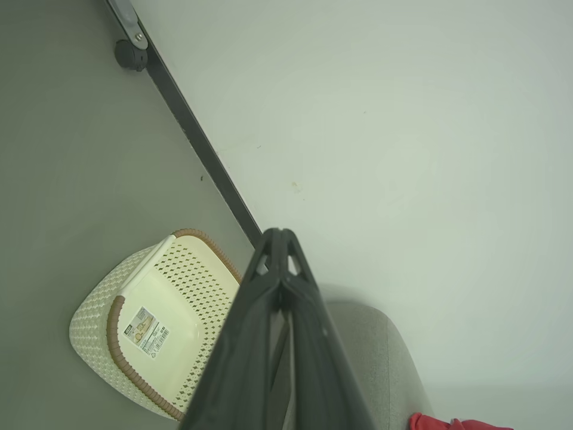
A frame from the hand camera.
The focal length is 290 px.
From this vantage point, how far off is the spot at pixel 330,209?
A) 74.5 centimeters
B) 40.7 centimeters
A)
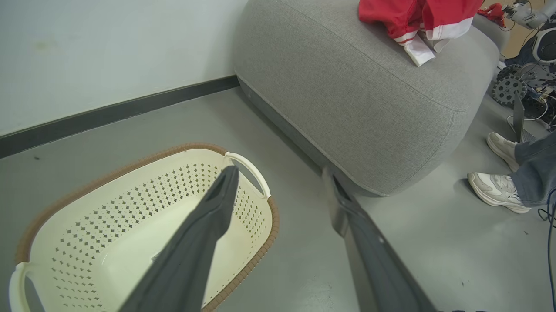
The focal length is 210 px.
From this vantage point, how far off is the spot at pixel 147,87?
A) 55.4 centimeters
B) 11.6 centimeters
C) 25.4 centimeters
A)
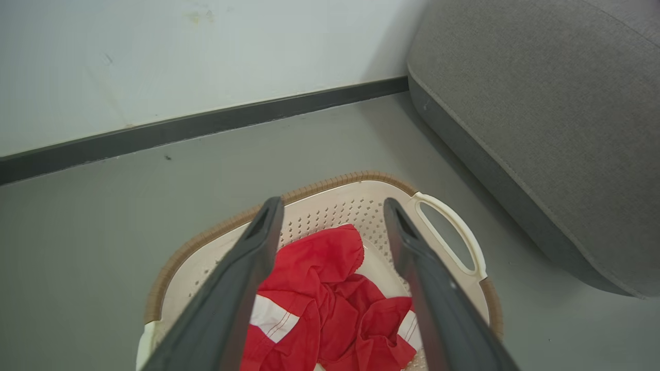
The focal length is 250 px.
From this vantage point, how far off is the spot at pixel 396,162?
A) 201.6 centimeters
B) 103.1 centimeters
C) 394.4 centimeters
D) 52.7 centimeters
D)
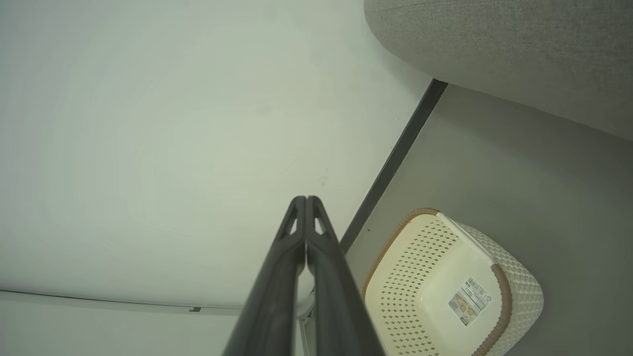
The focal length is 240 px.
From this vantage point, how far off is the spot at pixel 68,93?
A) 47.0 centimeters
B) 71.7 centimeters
A)
